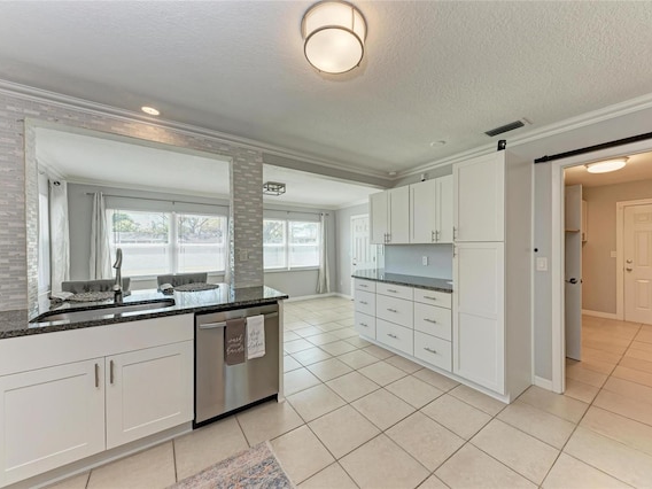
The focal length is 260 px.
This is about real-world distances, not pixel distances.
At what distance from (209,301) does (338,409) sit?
144 cm

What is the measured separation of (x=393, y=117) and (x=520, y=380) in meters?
2.79

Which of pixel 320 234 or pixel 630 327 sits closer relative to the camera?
pixel 630 327

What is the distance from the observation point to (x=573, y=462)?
1600mm

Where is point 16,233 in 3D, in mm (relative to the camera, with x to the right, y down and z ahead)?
(-2256, -81, 2068)

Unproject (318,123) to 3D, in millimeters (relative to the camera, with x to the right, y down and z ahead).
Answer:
(-61, -1183, 2571)

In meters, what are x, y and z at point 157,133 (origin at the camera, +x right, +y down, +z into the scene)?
(-1.57, -1.04, 2.57)

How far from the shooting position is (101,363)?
1778 mm

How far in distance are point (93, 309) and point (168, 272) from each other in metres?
3.60

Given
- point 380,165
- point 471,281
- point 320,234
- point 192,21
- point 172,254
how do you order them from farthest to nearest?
1. point 320,234
2. point 172,254
3. point 380,165
4. point 471,281
5. point 192,21

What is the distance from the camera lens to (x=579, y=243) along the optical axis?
9.82ft

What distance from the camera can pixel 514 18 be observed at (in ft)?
4.31

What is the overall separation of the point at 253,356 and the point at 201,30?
2.26m

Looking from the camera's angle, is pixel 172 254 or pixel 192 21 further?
pixel 172 254

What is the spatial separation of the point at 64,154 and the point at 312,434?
176 inches

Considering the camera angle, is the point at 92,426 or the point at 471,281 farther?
the point at 471,281

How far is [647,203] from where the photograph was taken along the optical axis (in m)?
4.12

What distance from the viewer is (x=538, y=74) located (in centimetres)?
174

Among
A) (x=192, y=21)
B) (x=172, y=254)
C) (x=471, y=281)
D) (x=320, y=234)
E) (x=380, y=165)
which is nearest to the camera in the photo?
(x=192, y=21)

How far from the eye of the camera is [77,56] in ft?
5.75

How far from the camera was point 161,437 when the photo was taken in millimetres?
1998

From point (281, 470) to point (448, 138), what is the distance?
3.30 meters

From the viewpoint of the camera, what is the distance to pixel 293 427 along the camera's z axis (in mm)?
2082
